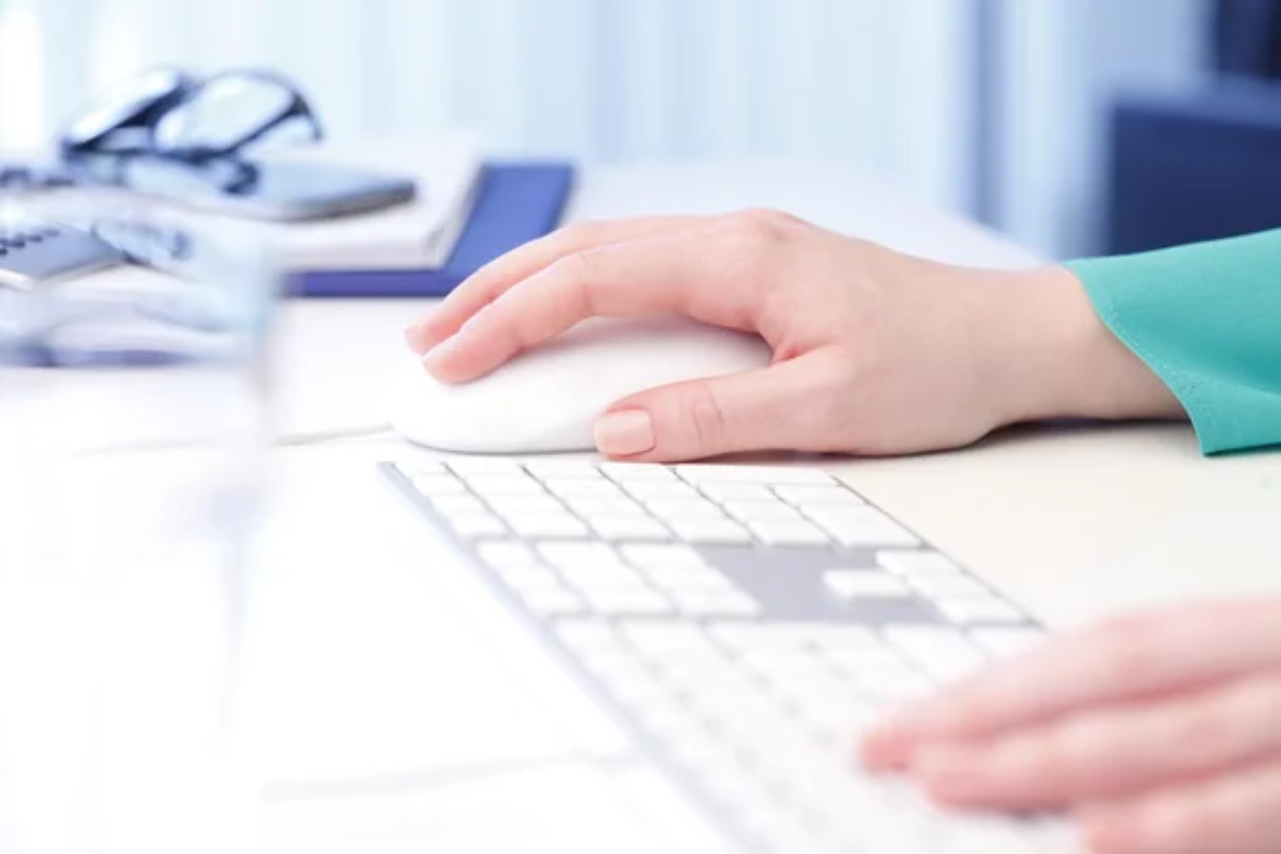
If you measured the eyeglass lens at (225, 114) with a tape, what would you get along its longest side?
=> About 6.0 cm.
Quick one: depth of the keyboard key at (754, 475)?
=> About 80.5 cm.
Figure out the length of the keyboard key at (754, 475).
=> About 4.2 cm.
